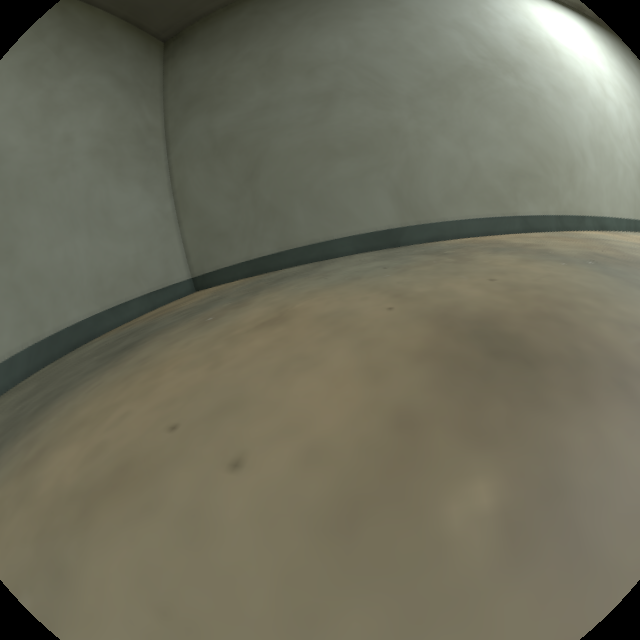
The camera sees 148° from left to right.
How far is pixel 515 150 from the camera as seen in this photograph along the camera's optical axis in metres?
1.001

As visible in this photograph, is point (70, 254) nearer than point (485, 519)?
No

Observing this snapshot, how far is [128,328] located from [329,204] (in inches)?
51.10

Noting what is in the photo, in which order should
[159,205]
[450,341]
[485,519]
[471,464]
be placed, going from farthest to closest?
[159,205], [450,341], [471,464], [485,519]

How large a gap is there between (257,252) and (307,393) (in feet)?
5.163

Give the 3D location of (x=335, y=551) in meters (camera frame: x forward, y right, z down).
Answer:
(0.067, 0.006, 0.091)

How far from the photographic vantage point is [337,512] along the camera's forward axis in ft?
0.283

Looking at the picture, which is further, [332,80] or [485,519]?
[332,80]

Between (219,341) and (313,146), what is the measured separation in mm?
1465

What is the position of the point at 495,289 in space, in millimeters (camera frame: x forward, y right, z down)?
(311, 267, -46)

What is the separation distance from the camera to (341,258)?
1399 mm

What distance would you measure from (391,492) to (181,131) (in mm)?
2355

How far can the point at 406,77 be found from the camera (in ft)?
3.256

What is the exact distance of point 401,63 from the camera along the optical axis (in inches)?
37.40

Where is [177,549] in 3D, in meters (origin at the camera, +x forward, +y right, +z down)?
(0.067, -0.067, 0.108)

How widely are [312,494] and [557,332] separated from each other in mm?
246

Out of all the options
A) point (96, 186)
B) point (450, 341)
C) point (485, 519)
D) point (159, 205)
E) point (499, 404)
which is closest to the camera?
point (485, 519)

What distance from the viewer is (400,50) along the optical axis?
90.0cm

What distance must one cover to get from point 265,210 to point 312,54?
4.187 ft

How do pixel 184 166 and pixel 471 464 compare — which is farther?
pixel 184 166

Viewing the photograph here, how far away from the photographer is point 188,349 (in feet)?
1.210

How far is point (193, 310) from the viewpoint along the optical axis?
0.805 meters

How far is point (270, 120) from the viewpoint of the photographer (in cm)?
127.2
